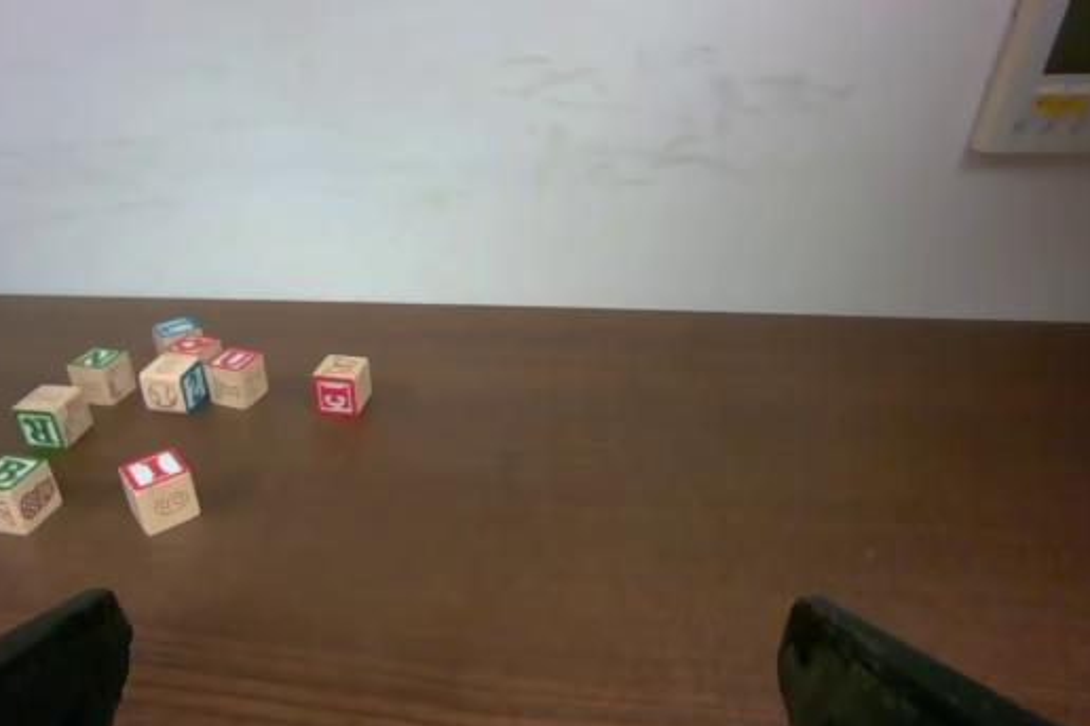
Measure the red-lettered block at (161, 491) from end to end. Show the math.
Real size ~ 4.0 cm
Opposite edges: (148, 457), (174, 526)
Size in pixels = sqrt((174 - 148)**2 + (526 - 457)**2) = 74 px
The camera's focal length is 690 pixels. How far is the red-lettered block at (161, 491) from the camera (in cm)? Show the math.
Depth = focal length * real size / size in pixels = 690 * 4.0 / 74 = 37.3 cm
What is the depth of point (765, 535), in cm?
35.8
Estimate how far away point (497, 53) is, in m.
0.530
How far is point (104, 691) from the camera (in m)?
0.089
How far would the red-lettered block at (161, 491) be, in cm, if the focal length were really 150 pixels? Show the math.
Depth = focal length * real size / size in pixels = 150 * 4.0 / 74 = 8.1 cm
